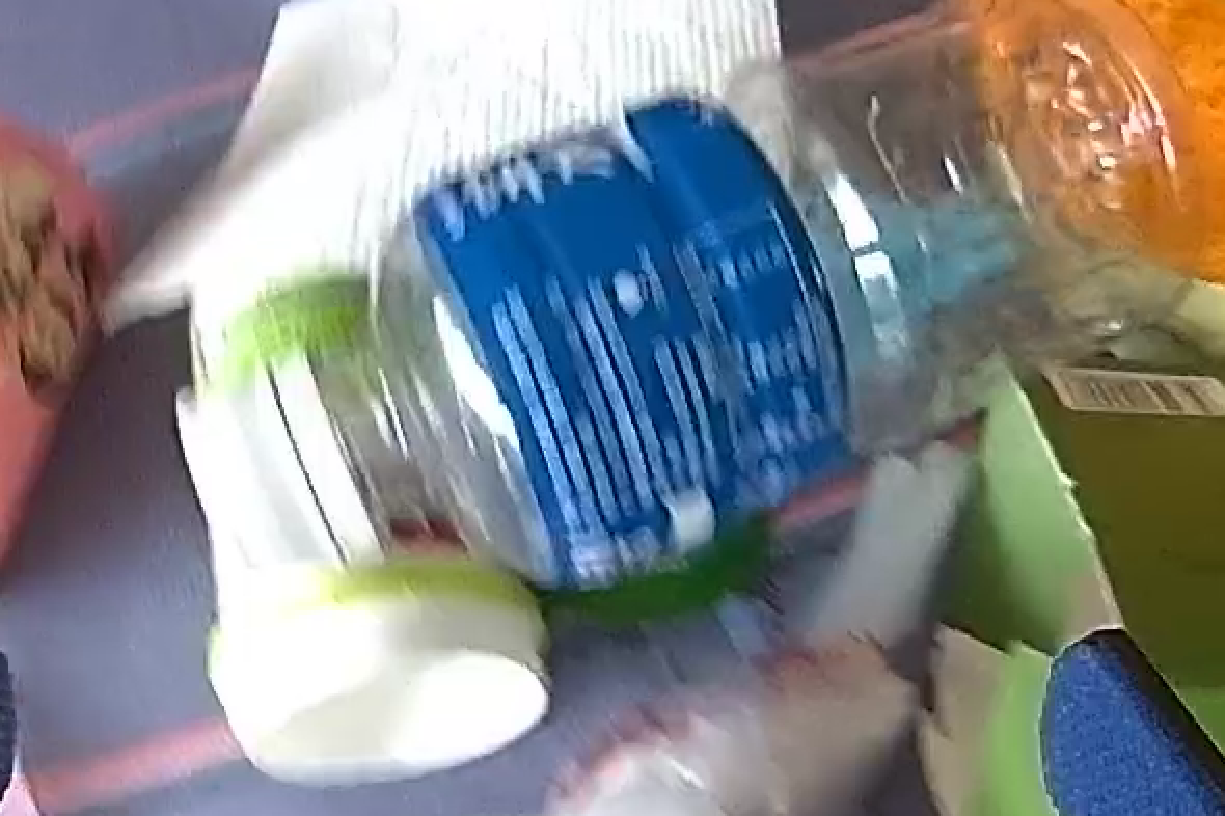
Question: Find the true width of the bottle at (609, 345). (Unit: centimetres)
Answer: about 5.9 cm

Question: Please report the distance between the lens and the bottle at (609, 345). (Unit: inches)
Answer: about 6.4 in

